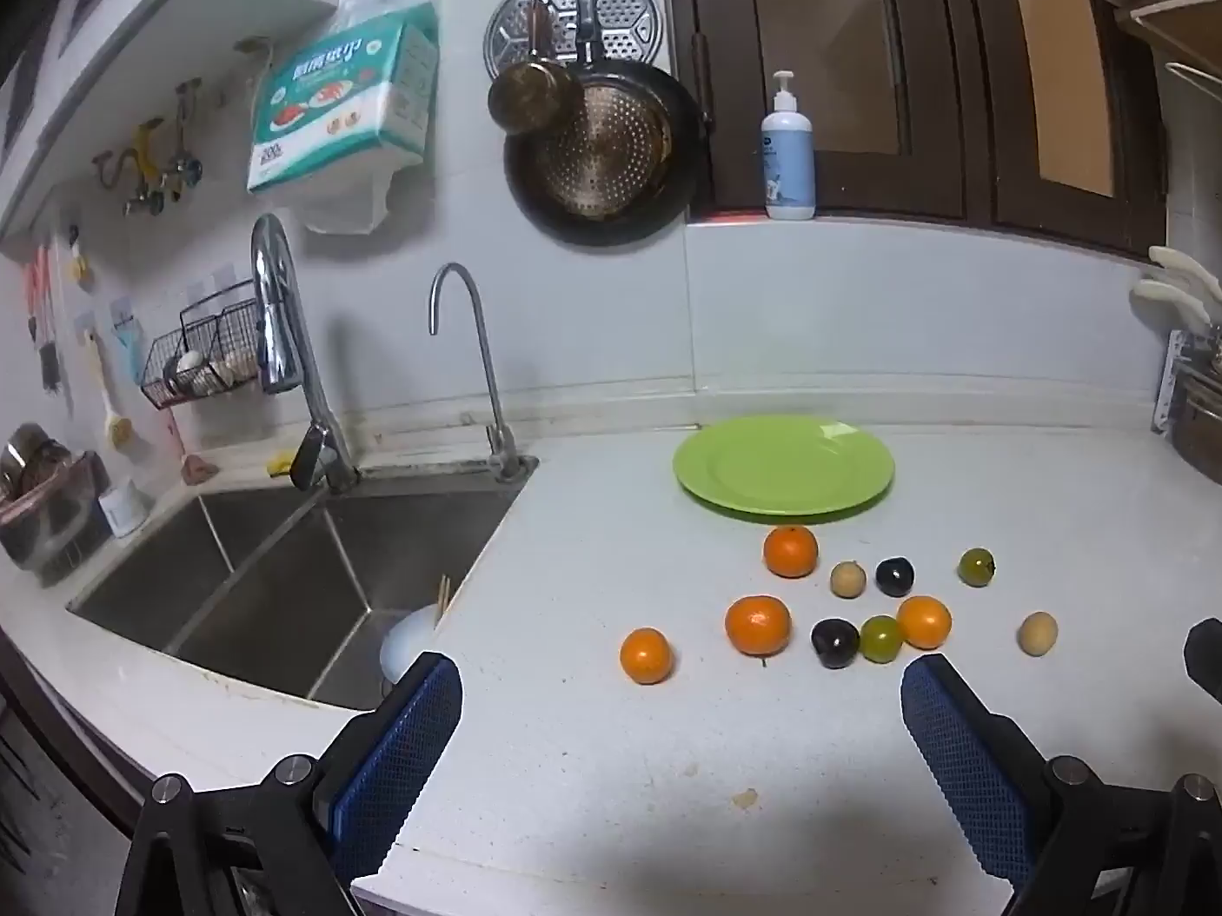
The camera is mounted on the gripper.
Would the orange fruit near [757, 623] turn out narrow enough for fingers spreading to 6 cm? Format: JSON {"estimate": true}
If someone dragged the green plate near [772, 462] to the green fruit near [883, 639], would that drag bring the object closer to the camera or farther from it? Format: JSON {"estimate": "closer"}
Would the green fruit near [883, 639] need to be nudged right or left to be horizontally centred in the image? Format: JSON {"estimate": "left"}
